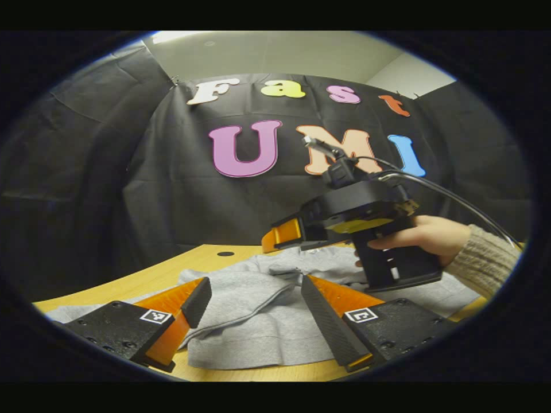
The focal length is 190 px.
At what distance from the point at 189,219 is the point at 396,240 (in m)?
0.698

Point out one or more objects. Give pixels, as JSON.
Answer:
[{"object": "hem", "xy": [259, 358]}]

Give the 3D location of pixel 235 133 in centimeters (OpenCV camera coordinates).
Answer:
(-15.7, -34.2, 68.6)

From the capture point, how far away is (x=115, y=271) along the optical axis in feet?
1.757

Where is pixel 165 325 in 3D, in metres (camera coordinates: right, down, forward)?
(-0.049, 0.064, 0.057)

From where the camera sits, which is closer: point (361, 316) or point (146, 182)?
point (361, 316)

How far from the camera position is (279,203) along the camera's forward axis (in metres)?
0.682

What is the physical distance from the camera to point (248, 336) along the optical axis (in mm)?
124

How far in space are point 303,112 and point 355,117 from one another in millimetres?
256

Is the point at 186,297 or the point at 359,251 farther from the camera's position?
the point at 359,251

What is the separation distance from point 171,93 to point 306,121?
71.9cm

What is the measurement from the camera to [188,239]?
0.669 m

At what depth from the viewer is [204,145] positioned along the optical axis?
26.90 inches

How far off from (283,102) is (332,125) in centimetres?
24.8

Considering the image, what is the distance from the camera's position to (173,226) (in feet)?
2.178

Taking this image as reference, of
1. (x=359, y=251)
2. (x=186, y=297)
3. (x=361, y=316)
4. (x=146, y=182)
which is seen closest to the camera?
(x=361, y=316)

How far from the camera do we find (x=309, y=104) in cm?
72.3

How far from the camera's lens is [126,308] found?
0.057 m
